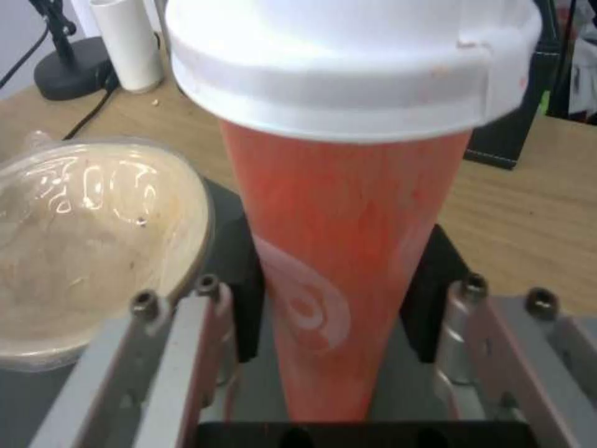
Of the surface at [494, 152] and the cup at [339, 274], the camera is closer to the cup at [339, 274].
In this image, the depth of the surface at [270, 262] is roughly 8.6cm.
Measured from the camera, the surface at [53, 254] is 25.1cm away.
